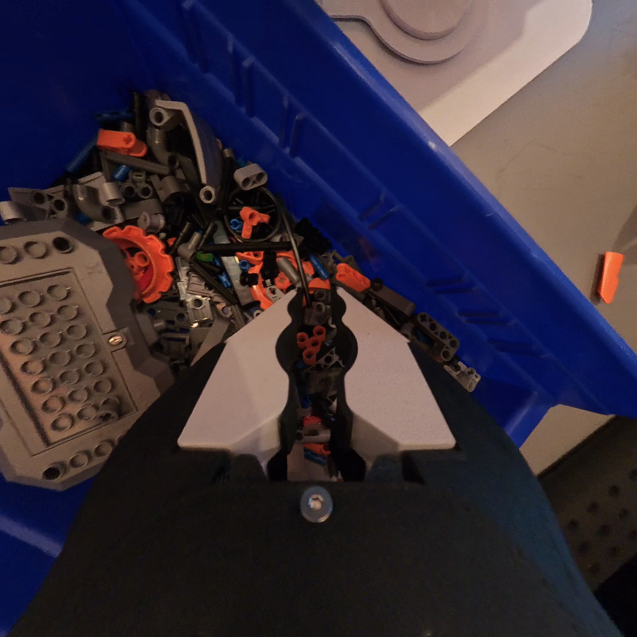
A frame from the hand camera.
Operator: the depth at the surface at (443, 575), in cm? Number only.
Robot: 4.1
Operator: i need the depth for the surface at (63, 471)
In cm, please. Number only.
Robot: 10.3
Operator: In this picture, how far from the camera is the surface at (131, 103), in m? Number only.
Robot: 0.129
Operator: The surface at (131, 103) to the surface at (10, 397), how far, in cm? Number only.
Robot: 13.8
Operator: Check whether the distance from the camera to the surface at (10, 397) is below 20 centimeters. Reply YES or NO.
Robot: YES
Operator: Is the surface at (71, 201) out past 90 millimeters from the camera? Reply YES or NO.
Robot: YES
